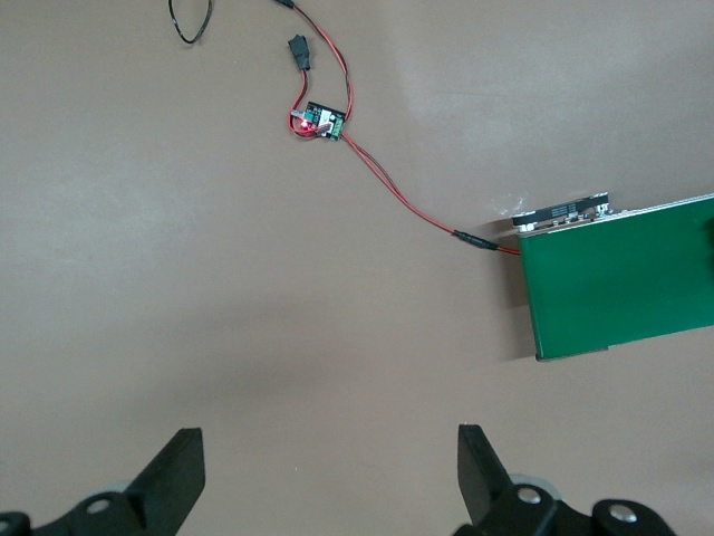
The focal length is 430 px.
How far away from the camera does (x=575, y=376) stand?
1.932ft

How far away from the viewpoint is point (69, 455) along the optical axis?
2.059ft

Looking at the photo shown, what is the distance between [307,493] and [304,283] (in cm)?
31.2

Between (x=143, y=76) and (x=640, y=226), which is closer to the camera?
(x=640, y=226)

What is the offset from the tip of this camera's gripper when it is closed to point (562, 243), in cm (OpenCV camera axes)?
(24.1, -9.5, 32.7)

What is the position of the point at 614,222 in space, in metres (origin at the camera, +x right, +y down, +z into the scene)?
(0.286, -0.056, 0.484)

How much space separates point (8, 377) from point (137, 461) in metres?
0.22

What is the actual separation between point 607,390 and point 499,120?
1.291 feet

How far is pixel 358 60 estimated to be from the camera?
530 mm

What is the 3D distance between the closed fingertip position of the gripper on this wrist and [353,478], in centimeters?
51.5

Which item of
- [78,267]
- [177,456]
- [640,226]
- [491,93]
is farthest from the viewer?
[78,267]

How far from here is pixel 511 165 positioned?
546mm

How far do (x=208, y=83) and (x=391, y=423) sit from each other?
0.51 metres

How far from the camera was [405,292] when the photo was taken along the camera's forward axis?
0.58m

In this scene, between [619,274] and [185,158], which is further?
[185,158]

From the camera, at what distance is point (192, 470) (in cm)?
14.1

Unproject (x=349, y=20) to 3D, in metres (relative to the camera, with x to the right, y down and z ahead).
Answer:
(-0.013, -0.307, 0.522)

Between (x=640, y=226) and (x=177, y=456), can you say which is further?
(x=640, y=226)

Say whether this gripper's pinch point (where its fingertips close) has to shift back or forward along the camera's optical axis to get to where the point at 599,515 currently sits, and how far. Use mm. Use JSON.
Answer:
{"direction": "back", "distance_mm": 68}

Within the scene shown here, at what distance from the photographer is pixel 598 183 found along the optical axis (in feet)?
1.79

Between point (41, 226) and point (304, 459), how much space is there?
0.48 meters

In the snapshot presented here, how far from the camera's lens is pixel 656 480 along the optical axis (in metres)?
0.61

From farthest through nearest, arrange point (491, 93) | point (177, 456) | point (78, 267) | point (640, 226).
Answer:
point (78, 267)
point (491, 93)
point (640, 226)
point (177, 456)

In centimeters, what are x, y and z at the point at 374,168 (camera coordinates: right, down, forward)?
(1.7, -13.3, 55.0)

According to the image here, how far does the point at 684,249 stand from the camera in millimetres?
485

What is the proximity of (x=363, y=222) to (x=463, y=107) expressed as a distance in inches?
7.47

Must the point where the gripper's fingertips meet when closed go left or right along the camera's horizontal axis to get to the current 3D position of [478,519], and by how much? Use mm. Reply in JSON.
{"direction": "right", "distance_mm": 42}
